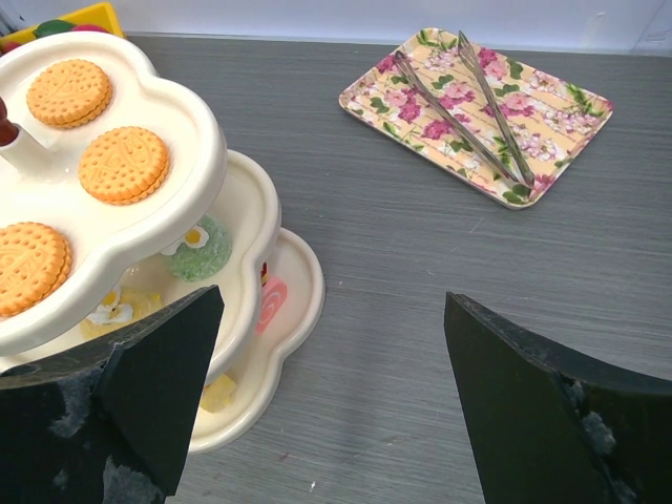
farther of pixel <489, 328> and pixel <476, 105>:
pixel <476, 105>
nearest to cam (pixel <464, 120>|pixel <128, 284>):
pixel <128, 284>
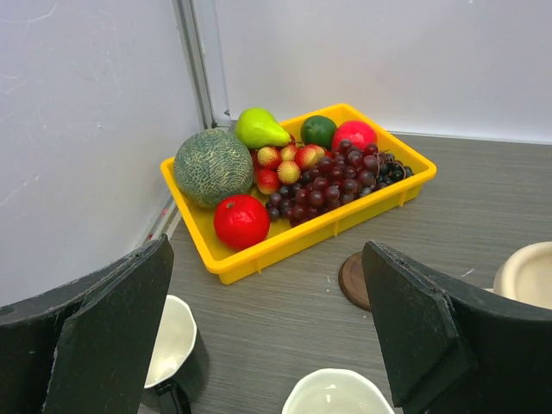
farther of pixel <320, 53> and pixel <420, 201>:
pixel <320, 53>
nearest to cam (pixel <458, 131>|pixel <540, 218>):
pixel <540, 218>
